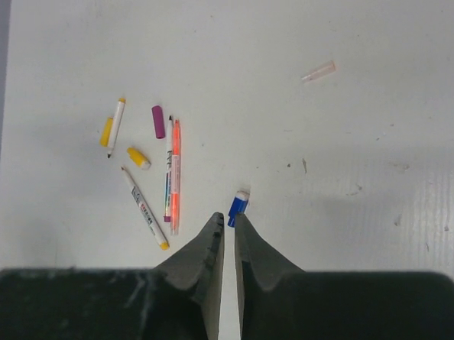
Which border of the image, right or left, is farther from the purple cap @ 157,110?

right

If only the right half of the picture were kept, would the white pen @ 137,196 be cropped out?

yes

